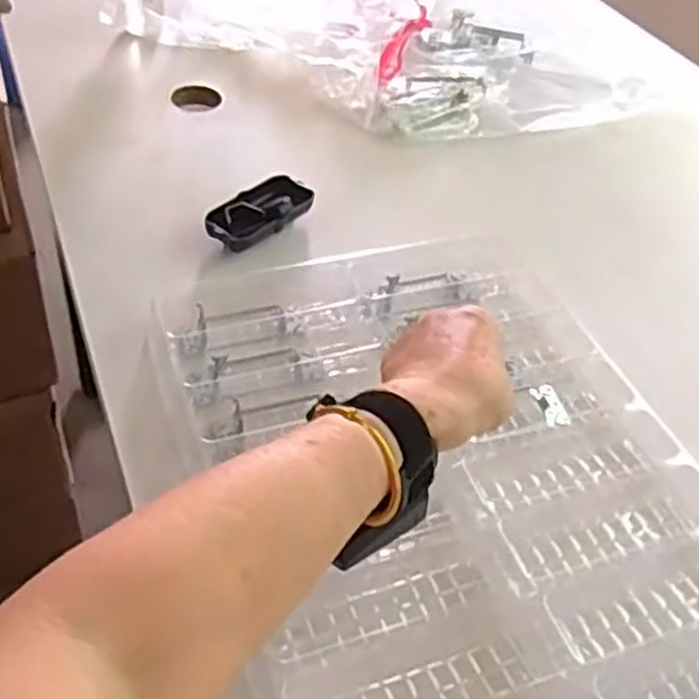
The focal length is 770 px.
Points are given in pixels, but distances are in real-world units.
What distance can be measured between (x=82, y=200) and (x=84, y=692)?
54.4 centimetres

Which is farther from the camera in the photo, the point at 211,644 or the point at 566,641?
the point at 566,641

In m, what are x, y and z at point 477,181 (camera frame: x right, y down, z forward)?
(0.141, -0.187, 0.855)

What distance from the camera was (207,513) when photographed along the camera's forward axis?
321 millimetres

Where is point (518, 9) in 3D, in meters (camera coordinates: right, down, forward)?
(0.233, -0.470, 1.061)

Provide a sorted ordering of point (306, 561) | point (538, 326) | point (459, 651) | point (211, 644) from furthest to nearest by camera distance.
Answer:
point (538, 326) → point (459, 651) → point (306, 561) → point (211, 644)

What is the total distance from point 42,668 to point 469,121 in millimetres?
782

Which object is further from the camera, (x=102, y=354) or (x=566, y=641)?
(x=102, y=354)

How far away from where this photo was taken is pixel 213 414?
0.579 metres

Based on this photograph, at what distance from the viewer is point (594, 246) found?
2.670 feet

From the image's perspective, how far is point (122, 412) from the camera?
575 millimetres

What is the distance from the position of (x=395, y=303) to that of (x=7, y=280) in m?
0.437

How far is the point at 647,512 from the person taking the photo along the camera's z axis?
1.837ft

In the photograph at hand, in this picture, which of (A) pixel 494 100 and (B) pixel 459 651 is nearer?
(B) pixel 459 651

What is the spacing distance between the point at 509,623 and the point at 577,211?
499 mm

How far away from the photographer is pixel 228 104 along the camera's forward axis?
877mm

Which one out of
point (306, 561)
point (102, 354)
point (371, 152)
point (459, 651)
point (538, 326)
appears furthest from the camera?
point (371, 152)

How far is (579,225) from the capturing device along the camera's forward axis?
835 millimetres

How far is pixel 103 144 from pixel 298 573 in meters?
0.573

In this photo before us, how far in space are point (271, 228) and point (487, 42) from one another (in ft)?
1.610

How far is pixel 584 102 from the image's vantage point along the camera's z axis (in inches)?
37.57

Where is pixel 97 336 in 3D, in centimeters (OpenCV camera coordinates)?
(-20.1, -1.0, 60.5)

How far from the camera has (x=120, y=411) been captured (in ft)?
1.885
